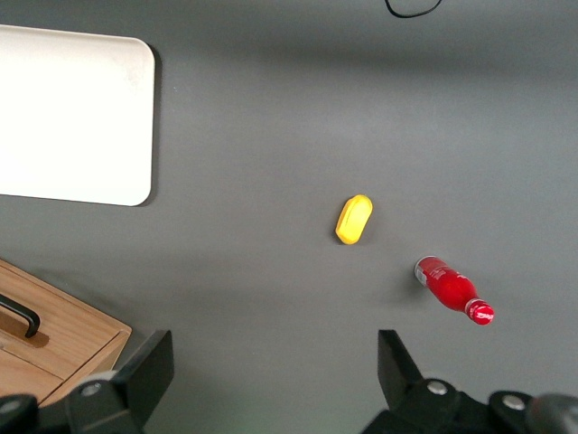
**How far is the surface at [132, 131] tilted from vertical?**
90°.

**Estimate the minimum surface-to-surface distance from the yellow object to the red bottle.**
11.5 cm.

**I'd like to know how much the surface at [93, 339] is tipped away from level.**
89°.

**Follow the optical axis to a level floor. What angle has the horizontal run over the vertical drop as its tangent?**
8°.

